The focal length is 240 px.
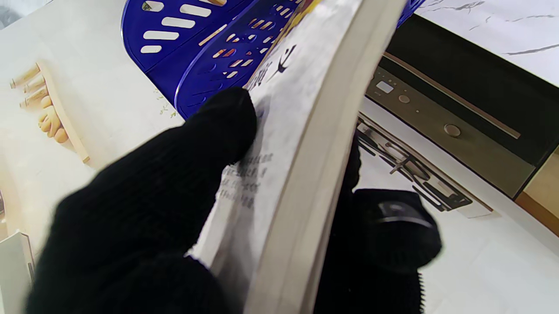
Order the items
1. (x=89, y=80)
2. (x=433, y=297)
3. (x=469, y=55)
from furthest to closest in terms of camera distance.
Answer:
(x=89, y=80), (x=469, y=55), (x=433, y=297)

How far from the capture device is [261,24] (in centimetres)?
21.3

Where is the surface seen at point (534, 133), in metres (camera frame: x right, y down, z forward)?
(0.435, -0.052, 0.384)

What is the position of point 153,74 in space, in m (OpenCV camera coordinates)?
(-0.142, -0.110, 0.290)

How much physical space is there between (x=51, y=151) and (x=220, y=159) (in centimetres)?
65.0

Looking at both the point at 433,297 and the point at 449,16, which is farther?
the point at 433,297

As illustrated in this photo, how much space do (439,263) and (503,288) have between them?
0.250 ft

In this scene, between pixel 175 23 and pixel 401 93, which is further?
pixel 401 93

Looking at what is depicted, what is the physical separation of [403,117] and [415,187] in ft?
0.428

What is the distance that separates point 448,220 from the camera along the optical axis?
0.339m

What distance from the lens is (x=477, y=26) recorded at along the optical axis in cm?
25.4

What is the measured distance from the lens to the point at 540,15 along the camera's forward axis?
0.689ft

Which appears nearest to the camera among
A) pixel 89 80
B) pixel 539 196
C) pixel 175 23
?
pixel 175 23

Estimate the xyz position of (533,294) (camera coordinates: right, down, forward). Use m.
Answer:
(0.332, 0.163, 0.291)

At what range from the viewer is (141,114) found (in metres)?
0.531

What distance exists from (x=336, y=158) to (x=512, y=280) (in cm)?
40.2

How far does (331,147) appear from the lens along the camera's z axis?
0.070 m

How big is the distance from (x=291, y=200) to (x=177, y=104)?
0.203 m

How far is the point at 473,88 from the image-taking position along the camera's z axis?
1.403 feet

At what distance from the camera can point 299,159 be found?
6.8cm

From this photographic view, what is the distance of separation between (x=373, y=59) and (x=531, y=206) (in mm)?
439

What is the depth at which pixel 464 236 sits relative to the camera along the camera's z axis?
1.076 feet
